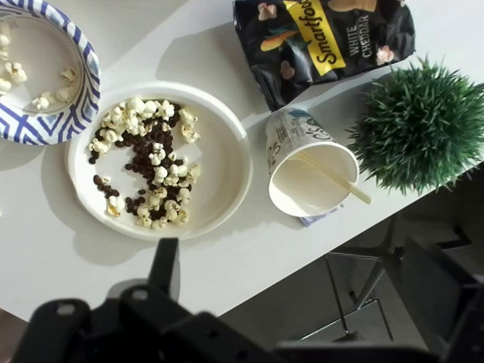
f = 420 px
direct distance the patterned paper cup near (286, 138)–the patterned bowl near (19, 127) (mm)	284
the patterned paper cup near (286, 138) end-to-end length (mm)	128
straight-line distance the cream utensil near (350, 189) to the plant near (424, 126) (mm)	87
